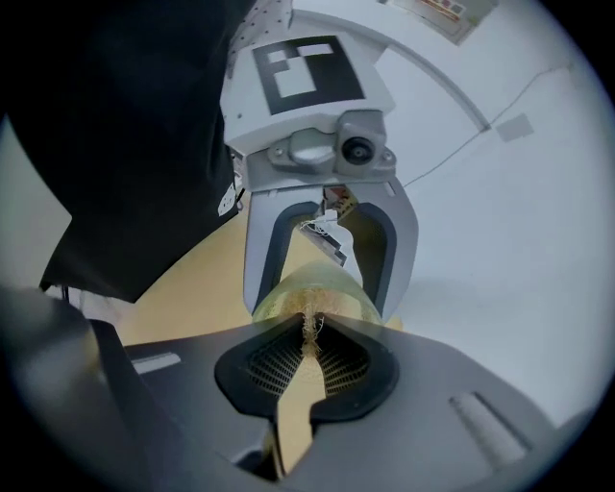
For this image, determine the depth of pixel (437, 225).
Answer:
Somewhere near 0.544 metres.
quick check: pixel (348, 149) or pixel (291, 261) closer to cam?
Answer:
The closer one is pixel (348, 149).
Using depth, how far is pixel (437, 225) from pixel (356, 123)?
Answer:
Around 0.725 metres.
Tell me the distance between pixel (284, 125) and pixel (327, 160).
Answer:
Roughly 0.037 metres.
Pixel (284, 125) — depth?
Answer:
It's about 0.078 metres away.
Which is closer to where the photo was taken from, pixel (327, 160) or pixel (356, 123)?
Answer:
Pixel (356, 123) is in front.
